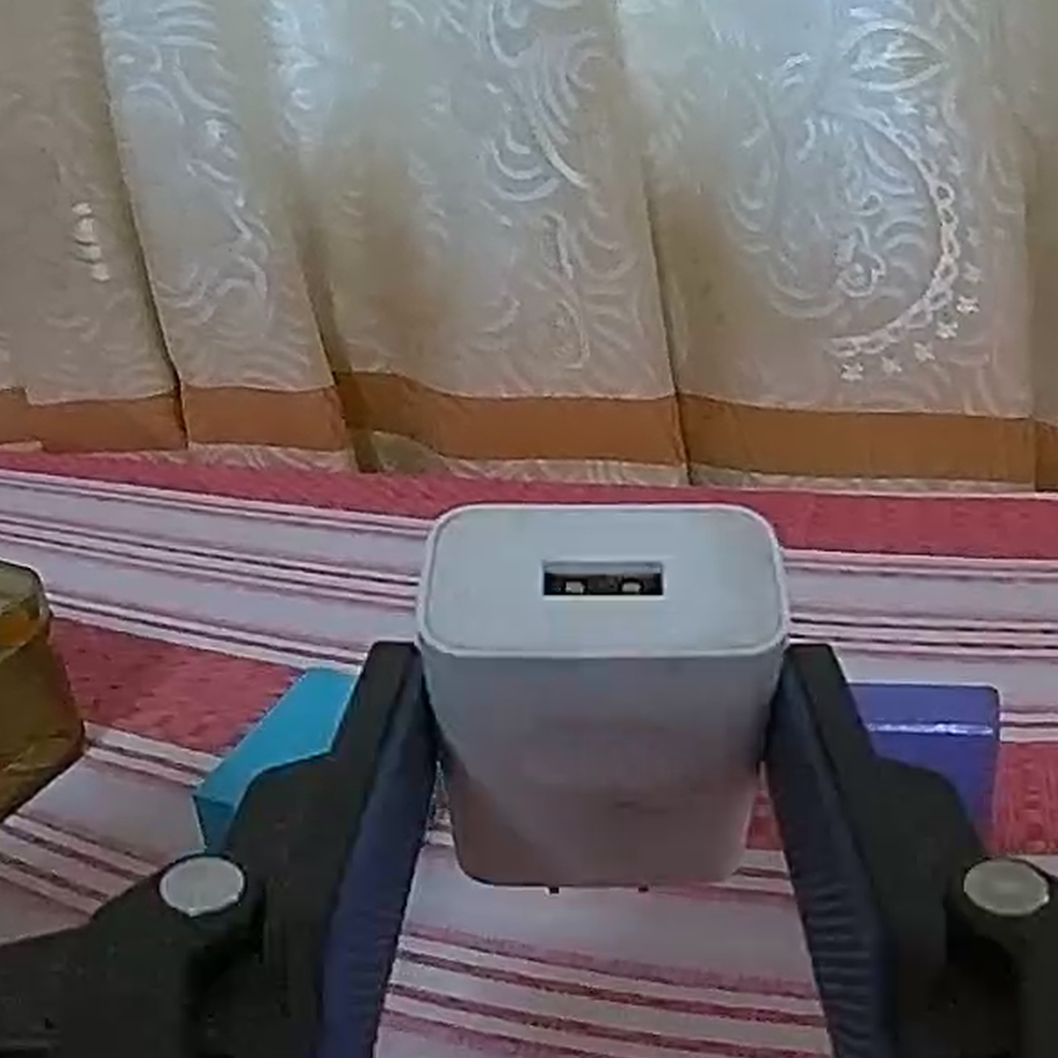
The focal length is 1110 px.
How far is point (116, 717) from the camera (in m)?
0.31
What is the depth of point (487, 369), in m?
0.49
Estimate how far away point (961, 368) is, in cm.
44.5
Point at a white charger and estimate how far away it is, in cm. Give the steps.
Position in the image: (604, 680)
Opposite edges: (429, 697), (773, 697)
Size in pixels = 773 - 429 = 344 px
True size ≈ 3.4 cm
Distance from the camera = focal length * true size / size in pixels = 1110 * 3.4 / 344 = 11.0 cm
